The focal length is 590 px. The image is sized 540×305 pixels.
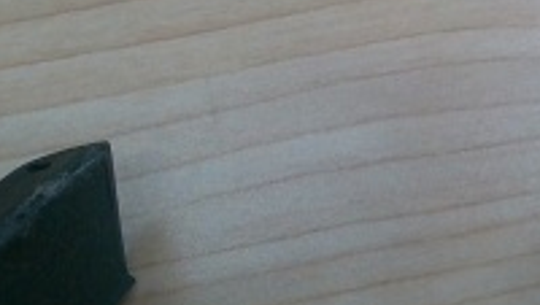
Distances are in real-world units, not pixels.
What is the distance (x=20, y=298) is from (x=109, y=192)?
0.021 m

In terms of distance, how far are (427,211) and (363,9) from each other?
4.7cm

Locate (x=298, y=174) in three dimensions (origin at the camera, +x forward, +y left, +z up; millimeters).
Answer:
(111, -6, -4)

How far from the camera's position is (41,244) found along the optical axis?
0.073m

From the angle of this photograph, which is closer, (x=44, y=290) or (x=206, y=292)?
(x=44, y=290)

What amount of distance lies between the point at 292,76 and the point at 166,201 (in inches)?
1.37

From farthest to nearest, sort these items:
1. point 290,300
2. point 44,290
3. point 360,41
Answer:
point 360,41 > point 290,300 > point 44,290

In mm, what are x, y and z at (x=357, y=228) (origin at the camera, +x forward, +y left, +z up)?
(105, -16, -14)

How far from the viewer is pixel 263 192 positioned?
0.360 feet

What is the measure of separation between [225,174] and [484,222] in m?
0.049

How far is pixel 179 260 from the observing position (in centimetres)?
10.6

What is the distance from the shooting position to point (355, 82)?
11.8 centimetres

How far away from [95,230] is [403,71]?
6.7cm

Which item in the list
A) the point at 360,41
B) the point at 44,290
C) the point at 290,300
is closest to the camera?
the point at 44,290

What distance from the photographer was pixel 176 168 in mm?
113

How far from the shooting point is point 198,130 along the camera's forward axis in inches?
4.58

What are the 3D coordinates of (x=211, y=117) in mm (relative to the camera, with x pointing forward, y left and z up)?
(117, 11, 7)

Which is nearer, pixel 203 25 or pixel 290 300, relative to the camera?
pixel 290 300

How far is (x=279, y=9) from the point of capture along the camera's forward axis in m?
0.127

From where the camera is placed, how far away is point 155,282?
0.105m

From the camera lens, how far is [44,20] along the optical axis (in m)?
0.130

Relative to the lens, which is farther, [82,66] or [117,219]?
[82,66]

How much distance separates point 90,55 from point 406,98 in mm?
65
